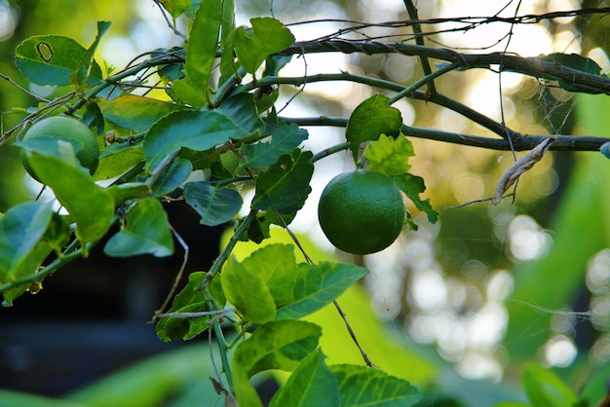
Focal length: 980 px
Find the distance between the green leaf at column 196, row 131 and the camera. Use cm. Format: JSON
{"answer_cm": 52.5}
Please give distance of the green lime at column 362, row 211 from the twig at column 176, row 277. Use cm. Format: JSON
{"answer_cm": 15.9}
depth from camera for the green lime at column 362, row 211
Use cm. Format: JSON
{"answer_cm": 59.6}
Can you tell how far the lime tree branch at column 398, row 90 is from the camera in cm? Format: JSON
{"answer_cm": 66.2}
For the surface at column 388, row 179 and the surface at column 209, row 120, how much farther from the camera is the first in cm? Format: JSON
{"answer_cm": 8.3}
